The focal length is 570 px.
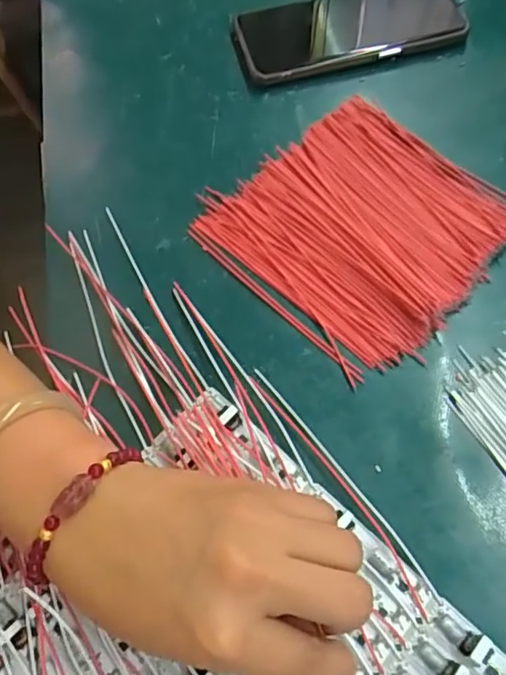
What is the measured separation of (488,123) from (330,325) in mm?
191

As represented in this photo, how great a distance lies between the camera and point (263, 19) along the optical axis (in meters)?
0.433

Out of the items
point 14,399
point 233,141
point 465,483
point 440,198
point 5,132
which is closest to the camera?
point 14,399

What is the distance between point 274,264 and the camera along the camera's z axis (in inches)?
13.68

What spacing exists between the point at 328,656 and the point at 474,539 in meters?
0.096

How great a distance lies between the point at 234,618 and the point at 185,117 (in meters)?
0.331

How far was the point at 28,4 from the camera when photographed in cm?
135.1

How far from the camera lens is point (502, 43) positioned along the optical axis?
41.2cm

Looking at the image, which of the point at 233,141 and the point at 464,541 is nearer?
the point at 464,541

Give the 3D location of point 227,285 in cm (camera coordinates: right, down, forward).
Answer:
(-1.5, -3.1, 34.4)

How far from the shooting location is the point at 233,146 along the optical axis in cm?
39.2

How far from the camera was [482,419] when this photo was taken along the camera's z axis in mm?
293

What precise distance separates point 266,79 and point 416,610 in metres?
0.347

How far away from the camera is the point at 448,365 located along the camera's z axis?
1.012 feet

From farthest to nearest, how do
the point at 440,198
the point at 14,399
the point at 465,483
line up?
the point at 440,198, the point at 465,483, the point at 14,399

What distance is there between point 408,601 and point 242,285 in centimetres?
18.8

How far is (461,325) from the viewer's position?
1.050 ft

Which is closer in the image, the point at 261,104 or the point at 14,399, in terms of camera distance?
the point at 14,399

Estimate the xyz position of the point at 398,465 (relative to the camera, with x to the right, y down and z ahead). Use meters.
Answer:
(0.074, 0.065, 0.289)

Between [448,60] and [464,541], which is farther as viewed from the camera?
[448,60]

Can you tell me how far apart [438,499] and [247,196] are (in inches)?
8.28

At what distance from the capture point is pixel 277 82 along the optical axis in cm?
40.7

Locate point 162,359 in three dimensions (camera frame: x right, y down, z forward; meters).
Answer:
(-0.051, 0.012, 0.325)
